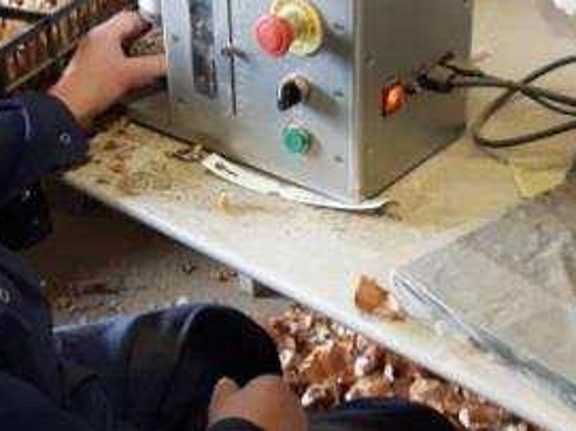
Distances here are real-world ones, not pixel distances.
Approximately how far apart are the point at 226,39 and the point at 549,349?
0.49 m

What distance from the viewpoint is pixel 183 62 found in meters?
1.40

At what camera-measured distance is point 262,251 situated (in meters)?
1.27

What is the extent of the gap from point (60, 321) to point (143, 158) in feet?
3.24

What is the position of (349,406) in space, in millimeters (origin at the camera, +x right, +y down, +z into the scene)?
(69, 216, 1420)

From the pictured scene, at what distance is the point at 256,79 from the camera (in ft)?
4.38

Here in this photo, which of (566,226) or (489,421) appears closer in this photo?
(566,226)

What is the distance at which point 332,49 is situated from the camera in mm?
1250

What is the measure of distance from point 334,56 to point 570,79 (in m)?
0.42

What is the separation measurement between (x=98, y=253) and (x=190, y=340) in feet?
3.97

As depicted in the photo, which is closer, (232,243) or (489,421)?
(232,243)

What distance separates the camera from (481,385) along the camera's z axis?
109 centimetres

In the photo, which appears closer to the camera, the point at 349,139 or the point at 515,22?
the point at 349,139

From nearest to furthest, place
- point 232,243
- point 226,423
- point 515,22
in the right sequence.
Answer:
point 226,423, point 232,243, point 515,22

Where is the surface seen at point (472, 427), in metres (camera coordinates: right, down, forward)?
(0.29, 0.34, 1.99)

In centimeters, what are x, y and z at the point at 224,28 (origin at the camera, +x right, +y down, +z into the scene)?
(-7, -20, 134)

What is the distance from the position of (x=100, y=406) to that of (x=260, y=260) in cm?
22

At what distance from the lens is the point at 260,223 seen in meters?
1.32

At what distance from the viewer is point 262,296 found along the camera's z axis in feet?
7.63

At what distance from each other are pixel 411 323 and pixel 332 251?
139 millimetres

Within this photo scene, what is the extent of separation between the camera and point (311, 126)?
131 centimetres

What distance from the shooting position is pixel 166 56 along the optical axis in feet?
4.71

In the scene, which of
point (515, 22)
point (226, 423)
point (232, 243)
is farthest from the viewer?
point (515, 22)
